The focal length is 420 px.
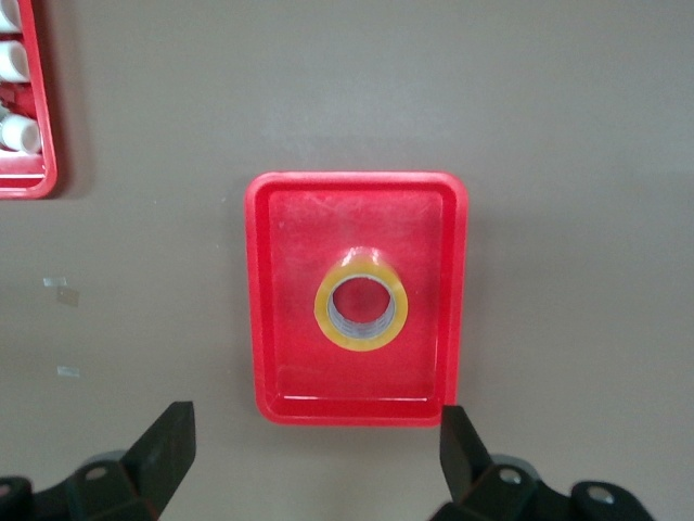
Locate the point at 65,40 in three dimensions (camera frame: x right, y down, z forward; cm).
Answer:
(-33.9, -26.4, 49.5)

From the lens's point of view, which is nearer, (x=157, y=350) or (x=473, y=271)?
(x=473, y=271)

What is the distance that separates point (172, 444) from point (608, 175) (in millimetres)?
553

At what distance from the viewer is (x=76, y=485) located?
101 mm

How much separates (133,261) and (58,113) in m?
0.201

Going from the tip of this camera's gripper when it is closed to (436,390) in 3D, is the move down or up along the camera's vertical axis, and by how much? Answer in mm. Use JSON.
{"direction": "down", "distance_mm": 115}

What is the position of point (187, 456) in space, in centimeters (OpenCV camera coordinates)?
(-5.6, 6.7, 14.4)

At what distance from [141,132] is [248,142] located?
5.31 inches

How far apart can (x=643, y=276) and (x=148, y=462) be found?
1.972 ft

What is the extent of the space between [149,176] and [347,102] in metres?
0.265

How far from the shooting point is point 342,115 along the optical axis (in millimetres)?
503

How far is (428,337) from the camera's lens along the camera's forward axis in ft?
1.833

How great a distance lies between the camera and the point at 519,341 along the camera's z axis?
0.556 m

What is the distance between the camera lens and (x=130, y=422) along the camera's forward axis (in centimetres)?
60.1

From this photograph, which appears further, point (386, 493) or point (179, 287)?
point (386, 493)

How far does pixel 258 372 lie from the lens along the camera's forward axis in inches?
21.66

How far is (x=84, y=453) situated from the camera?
614 millimetres

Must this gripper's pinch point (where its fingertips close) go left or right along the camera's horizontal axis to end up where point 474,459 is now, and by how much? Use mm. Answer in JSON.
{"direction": "right", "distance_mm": 45}

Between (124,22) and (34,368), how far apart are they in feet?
1.575

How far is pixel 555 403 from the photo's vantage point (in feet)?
1.879

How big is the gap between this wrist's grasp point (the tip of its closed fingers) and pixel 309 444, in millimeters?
482

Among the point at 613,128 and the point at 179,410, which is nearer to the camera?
the point at 179,410

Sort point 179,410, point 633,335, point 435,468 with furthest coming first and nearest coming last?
point 435,468
point 633,335
point 179,410

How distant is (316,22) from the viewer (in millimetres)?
482

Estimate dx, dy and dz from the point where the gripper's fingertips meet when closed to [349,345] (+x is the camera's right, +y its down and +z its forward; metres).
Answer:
(0.011, 0.042, 0.349)

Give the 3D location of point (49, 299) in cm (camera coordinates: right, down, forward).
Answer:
(-40.9, 5.0, 56.6)

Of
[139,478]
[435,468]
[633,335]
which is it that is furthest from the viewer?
[435,468]
